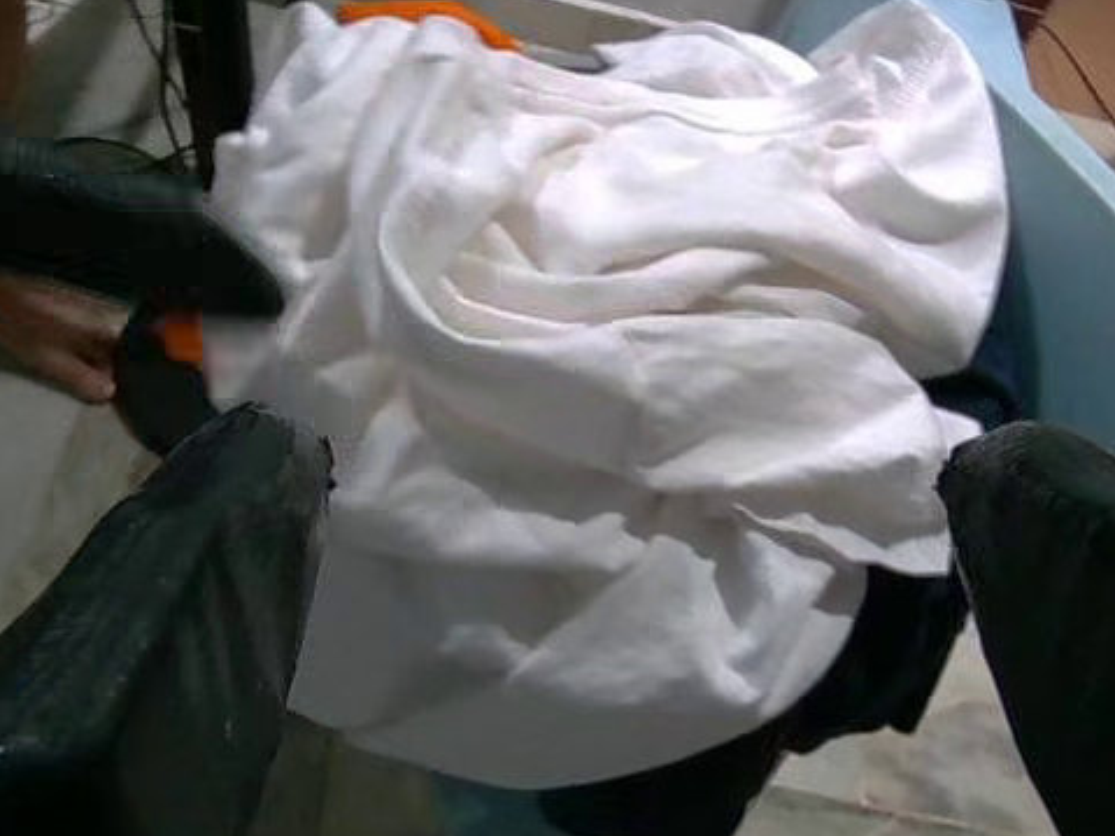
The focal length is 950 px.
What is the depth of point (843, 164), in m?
0.381
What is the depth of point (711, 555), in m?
0.276
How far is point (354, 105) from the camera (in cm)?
32.0
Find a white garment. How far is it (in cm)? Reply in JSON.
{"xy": [613, 324], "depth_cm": 26.7}
